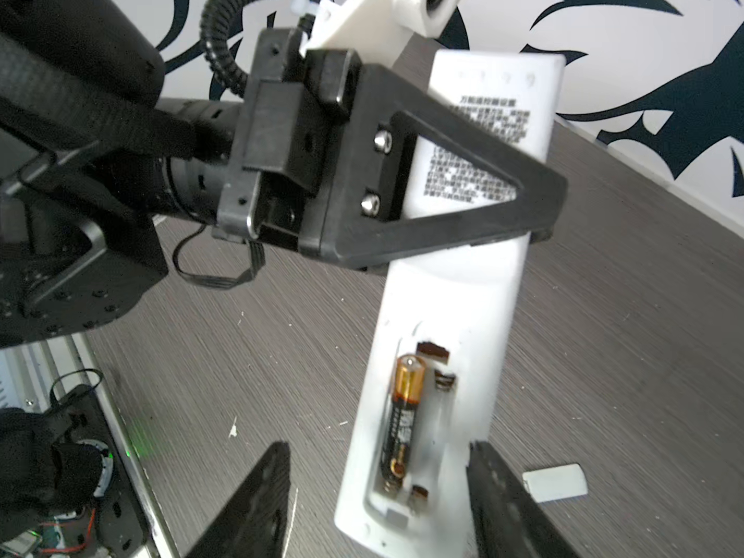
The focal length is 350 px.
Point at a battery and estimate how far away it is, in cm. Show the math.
Pixel: (409, 373)
Edge pixels: (391, 491), (412, 354)
Size in pixels = sqrt((412 - 391)^2 + (491 - 354)^2) = 139 px
True size: about 4.8 cm
Depth = focal length * true size / size in pixels = 350 * 4.8 / 139 = 12.1 cm
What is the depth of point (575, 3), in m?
0.47
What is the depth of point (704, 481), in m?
0.34
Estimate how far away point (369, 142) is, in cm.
11.9
